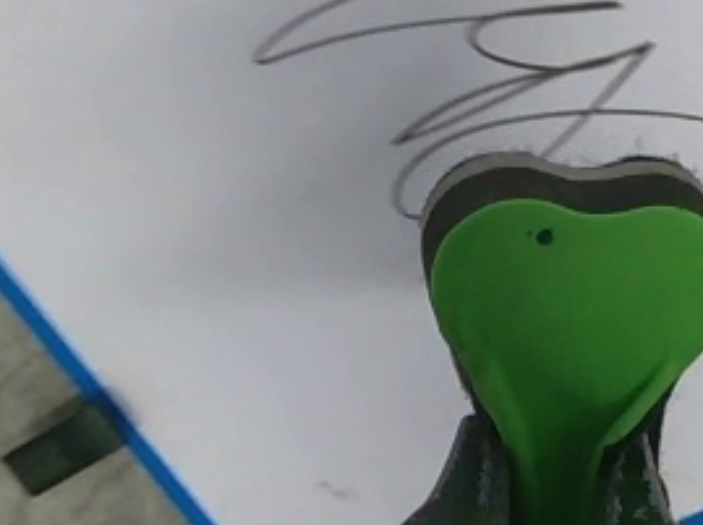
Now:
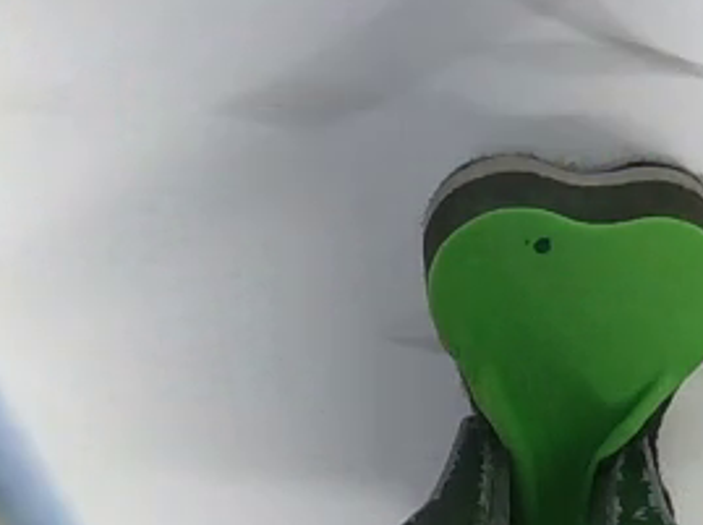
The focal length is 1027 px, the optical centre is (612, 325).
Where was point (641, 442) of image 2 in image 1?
on the gripper
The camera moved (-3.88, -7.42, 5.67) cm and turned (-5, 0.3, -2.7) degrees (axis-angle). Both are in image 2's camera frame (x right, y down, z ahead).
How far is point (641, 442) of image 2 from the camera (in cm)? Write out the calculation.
In image 1: it moves with the camera, so can't triangulate
Depth by eye ≈ 12.7 cm
